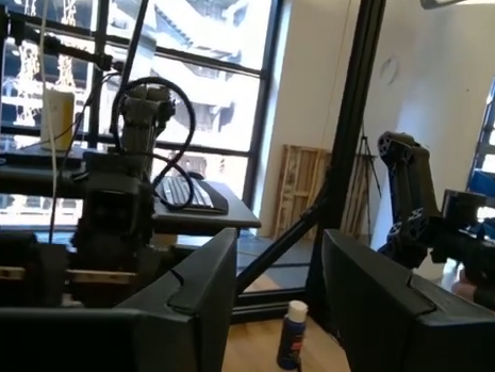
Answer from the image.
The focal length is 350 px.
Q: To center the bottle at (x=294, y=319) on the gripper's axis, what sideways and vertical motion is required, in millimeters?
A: Right 59 millimeters; down 306 millimeters.
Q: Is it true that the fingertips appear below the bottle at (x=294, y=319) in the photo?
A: No.
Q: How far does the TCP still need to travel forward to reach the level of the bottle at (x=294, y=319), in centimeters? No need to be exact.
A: 31 centimeters.
